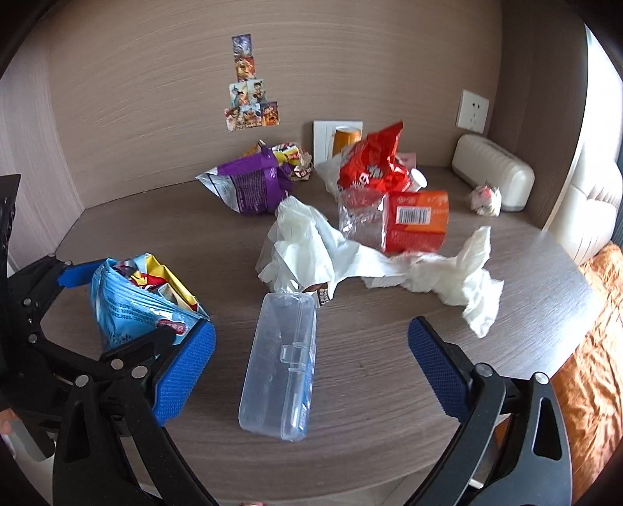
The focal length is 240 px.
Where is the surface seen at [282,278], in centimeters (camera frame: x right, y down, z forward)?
(-2.0, 1.6, 16.9)

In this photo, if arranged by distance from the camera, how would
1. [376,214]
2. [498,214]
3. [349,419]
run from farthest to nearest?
[498,214] → [376,214] → [349,419]

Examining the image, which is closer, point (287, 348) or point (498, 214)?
point (287, 348)

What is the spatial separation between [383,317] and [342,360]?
0.169ft

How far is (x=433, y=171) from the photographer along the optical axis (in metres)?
0.412

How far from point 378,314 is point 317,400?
87 mm

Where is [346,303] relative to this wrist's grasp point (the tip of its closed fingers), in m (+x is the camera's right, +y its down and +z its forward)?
(0.030, 0.004, 0.069)

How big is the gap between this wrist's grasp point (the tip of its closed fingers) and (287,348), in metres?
0.021

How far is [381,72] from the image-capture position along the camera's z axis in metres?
0.291

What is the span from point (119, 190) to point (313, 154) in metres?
0.381

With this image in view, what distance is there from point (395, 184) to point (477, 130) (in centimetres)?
38.1

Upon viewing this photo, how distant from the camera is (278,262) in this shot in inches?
6.74

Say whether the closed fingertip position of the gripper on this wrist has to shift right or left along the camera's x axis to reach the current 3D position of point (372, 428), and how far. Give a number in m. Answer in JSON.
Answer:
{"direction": "right", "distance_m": 0.039}

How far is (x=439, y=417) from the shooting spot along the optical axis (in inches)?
4.84

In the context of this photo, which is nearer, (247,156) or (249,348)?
(249,348)

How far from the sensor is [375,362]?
0.525 feet

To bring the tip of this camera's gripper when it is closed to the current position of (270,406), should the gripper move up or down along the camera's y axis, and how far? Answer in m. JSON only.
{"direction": "down", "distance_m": 0.036}

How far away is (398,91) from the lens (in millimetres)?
317

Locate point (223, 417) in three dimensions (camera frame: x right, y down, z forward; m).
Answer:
(-0.059, 0.109, 0.128)

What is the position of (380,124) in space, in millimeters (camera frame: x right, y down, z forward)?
(122, -229, 360)

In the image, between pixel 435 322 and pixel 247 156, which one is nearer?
pixel 435 322

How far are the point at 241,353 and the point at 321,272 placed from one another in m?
0.085

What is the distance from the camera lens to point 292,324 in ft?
0.432

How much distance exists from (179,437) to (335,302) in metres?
0.166

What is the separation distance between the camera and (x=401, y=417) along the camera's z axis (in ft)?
0.418

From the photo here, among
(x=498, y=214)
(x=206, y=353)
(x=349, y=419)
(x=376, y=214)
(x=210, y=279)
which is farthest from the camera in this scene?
(x=498, y=214)

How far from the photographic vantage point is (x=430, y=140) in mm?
388
